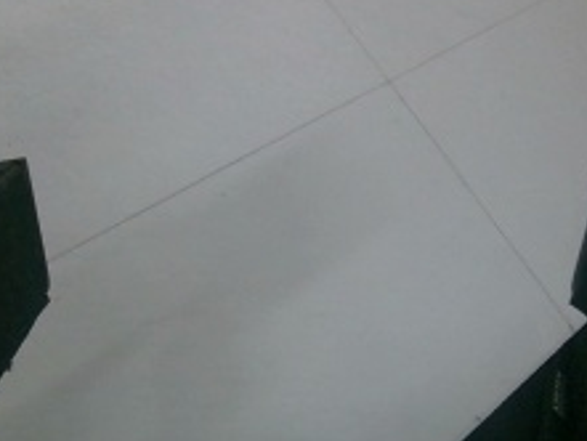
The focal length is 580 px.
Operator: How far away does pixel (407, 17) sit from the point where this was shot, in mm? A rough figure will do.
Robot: 223 mm.
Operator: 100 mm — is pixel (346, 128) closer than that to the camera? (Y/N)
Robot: N.
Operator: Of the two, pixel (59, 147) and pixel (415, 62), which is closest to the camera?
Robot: Pixel (59, 147).
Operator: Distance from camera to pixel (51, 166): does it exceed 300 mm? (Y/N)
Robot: N.
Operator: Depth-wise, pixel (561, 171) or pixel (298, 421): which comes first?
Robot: Pixel (298, 421).
